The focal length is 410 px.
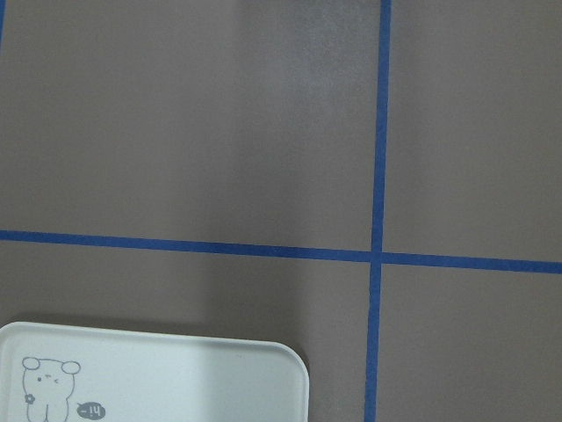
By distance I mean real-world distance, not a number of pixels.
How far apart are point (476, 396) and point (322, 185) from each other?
231mm

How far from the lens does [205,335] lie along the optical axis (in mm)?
382

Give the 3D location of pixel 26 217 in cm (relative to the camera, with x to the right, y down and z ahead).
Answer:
(-25.6, 0.8, 40.6)

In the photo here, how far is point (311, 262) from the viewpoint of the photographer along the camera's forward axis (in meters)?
0.378

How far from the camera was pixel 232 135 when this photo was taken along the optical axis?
0.393 metres

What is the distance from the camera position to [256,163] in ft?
1.276

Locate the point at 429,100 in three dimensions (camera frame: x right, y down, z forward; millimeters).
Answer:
(139, -102, 378)

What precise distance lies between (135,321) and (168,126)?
192 millimetres

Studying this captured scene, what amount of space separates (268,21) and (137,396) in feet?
1.251

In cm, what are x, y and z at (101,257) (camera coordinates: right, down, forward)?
(-17.6, 4.7, 39.6)

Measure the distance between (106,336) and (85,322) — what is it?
0.027m

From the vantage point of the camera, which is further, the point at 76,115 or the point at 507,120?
the point at 76,115

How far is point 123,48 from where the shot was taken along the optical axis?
0.410m

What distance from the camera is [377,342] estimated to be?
367mm

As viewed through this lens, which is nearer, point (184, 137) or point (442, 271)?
point (442, 271)

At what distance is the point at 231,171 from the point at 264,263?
0.093 meters

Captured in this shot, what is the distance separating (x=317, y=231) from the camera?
14.93 inches

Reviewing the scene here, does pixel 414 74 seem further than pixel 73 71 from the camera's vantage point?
No

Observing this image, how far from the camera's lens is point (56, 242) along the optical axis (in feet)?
1.317

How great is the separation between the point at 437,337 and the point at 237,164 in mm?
242

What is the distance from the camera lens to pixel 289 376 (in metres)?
0.368
